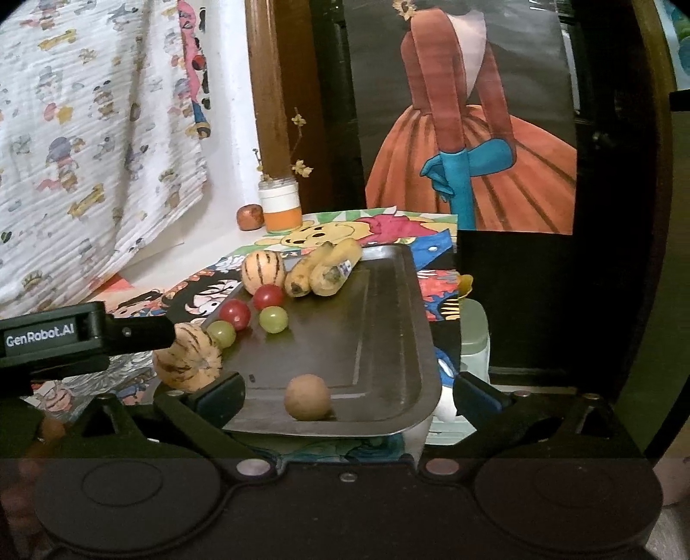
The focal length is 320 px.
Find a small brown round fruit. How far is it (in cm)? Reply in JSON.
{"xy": [307, 395], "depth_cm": 16.8}
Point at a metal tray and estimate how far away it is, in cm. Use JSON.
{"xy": [365, 339], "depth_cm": 24.8}
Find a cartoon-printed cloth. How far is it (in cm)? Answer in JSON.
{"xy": [101, 160], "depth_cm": 34.8}
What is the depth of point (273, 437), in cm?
15.7
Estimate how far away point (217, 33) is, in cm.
53.2
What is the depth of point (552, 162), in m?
0.659
